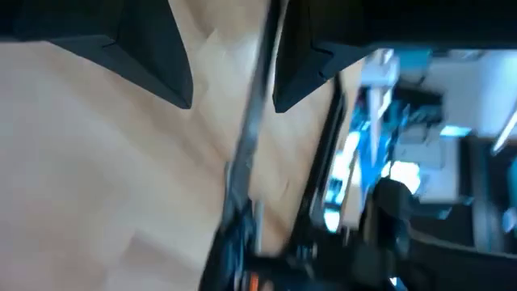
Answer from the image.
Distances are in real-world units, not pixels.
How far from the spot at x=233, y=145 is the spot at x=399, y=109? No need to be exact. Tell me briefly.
I get 170 inches.
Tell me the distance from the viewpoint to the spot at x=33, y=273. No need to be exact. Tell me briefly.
About 5 inches from the camera.
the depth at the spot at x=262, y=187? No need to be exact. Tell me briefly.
Looks like 14 inches.
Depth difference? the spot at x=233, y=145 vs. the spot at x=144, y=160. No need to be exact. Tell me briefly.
About 4 inches further away.
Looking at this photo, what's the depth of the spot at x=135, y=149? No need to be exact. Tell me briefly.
It's roughly 7 inches from the lens.
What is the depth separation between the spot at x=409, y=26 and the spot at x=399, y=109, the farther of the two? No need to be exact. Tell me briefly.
I'd say 155 inches.
